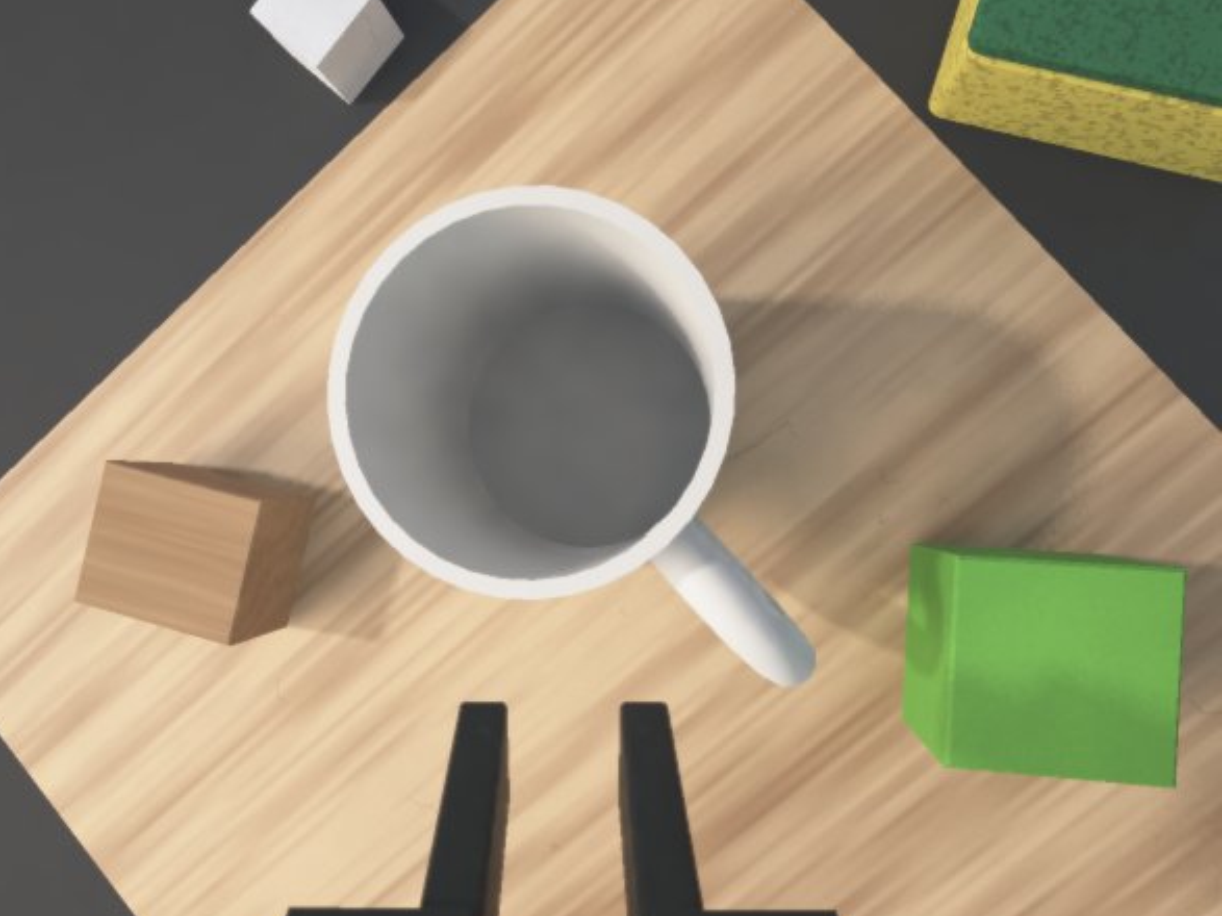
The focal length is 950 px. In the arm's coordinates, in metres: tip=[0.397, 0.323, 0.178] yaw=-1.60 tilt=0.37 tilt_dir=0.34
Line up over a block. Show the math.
Block: pixel (1046, 663)
Going straight down, the gripper lands at: (632, 622)
Offset right in the picture ≈ 0.082 m
Offset up in the picture ≈ -0.001 m
Picture right, in the arm's axes = (cos(yaw), sin(yaw)) = (cos(-1.60), sin(-1.60)) = (-0.029, -1.000)
Picture up, in the arm's axes = (-sin(yaw), cos(yaw)) = (1.000, -0.029)
Move = offset right · picture right + offset up · picture up = 0.082 · (-0.029, -1.000) + (-0.001) · (1.000, -0.029) = (-0.003, -0.082) m
Target = tip + move = (0.397, 0.323) + (-0.003, -0.082) = (0.394, 0.241) m
Distance to move = √((-0.003)² + (-0.082)²) = 0.082 m
Already lined up (within 0.02 m)? 0.082 ≥ 0.02, so no
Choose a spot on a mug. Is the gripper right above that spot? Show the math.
Mug: pixel (548, 411)
Going straight down, the gripper lands at: (632, 622)
Offset right in the picture ≈ -0.020 m
Offset up in the picture ≈ 0.051 m
Picture right, in the arm's axes = (cos(yaw), sin(yaw)) = (cos(-1.60), sin(-1.60)) = (-0.029, -1.000)
Picture up, in the arm's axes = (-sin(yaw), cos(yaw)) = (1.000, -0.029)
Move = offset right · picture right + offset up · picture up = -0.020 · (-0.029, -1.000) + 0.051 · (1.000, -0.029) = (0.052, 0.019) m
Target = tip + move = (0.397, 0.323) + (0.052, 0.019) = (0.449, 0.342) m
Distance to move = √(0.052² + 0.019²) = 0.055 m
Lined up (within 0.02 m)? 0.055 ≥ 0.02, so no
